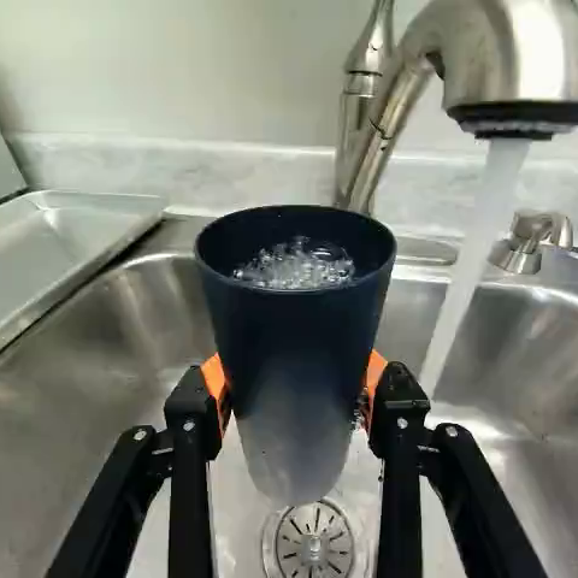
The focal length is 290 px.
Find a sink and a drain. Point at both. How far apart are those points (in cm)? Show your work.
Sink: at (570, 397), depth ≈ 28.8 cm
Drain: at (312, 543), depth ≈ 28.8 cm
Gap in the image plane ≈ 30.0 cm
Depth gap = 28.8 − 28.8 = 0.0 cm
Straight-line distance = √(gap in the image plane² + depth gap²) = √(30.0² + 0.0²) = 30.0 cm
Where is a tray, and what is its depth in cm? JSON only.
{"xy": [28, 271], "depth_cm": 37.1}
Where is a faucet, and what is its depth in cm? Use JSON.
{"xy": [523, 53], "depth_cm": 8.6}
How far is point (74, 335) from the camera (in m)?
0.28
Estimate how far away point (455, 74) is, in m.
0.10
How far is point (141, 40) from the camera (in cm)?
34.9
